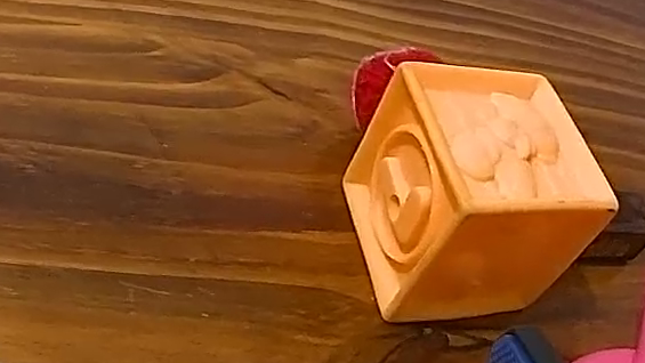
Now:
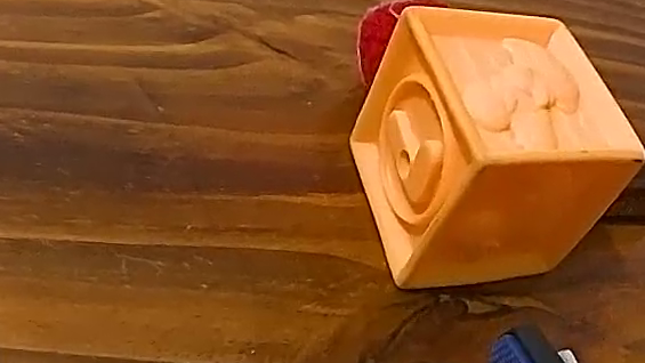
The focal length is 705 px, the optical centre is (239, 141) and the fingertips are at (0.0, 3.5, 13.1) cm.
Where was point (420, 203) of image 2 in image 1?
[408, 244]
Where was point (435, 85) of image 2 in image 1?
[426, 135]
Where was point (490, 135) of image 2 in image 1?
[475, 184]
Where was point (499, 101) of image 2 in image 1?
[484, 152]
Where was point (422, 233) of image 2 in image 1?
[409, 271]
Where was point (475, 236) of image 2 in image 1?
[458, 276]
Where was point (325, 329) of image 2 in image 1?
[316, 357]
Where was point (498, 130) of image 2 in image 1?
[483, 180]
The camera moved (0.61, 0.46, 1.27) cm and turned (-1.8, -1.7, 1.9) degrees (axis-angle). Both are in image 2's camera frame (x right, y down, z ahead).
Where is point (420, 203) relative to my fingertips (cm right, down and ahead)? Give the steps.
Match in image 1: (408, 244)
Lens distortion: too large to triangulate
Depth by eye ≈ 16.8 cm
Right of the camera = (x - centre x) × depth / focal length = (420 - 239) × 16.8 / 705 = 4.3 cm
Down from the camera = (y - centre y) × depth / focal length = (203 - 141) × 16.8 / 705 = 1.5 cm
From the fingertips = (right, down, depth) - fingertips = (4.3, 1.5, 16.8) - (0.0, 3.5, 13.1) = (4.3, -2.0, 3.7) cm
Is that point where the fingertips would close? no
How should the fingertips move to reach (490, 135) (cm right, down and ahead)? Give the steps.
Match in image 1: (475, 184)
Lens distortion: too large to triangulate
Depth by eye ≈ 15.1 cm
Right of the camera ≈ 5.6 cm
Down from the camera ≈ -0.1 cm
From the fingertips = (right, down, depth) - fingertips = (5.6, -0.1, 15.1) - (0.0, 3.5, 13.1) = (5.6, -3.6, 2.0) cm
Is that point where the fingertips would close? no
